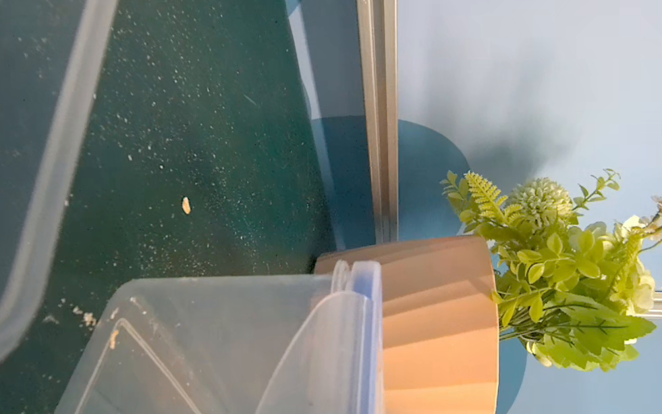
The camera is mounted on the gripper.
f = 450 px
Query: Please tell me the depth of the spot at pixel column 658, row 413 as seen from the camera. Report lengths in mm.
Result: 700 mm
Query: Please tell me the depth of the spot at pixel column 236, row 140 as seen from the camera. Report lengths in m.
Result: 0.27 m
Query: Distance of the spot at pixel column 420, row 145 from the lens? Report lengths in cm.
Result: 53 cm
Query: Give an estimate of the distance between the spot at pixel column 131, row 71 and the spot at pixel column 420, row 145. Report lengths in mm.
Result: 414 mm
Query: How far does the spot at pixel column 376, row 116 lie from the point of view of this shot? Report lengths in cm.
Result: 43 cm
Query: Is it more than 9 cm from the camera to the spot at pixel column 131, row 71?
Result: yes
